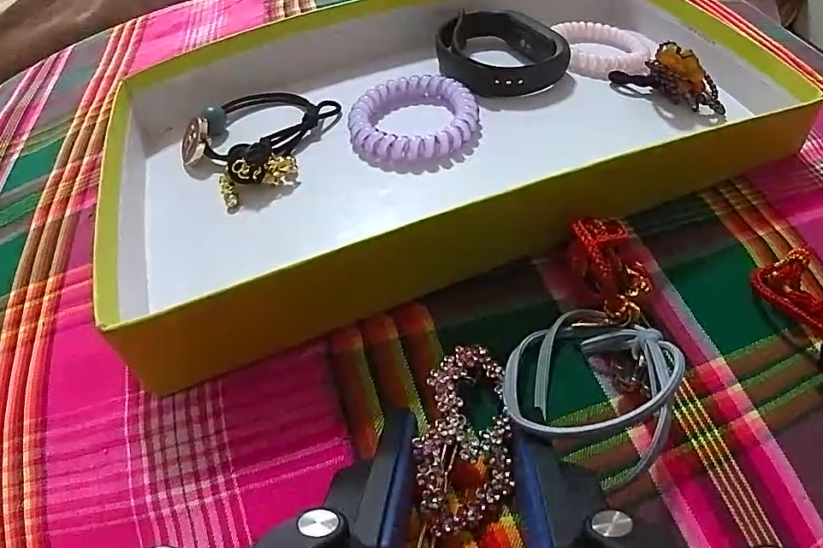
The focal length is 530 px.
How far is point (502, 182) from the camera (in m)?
0.183
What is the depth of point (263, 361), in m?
0.140
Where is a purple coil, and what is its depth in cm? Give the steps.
Position in the image: (376, 145)
Edge pixels: (349, 126), (478, 113)
Span in pixels = sqrt((478 - 349)**2 + (126 - 113)**2) = 130 px
True span ~ 5.0 cm
Distance = focal length * true span / span in pixels = 530 * 5.0 / 130 = 20.4 cm
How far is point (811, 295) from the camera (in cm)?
15.0
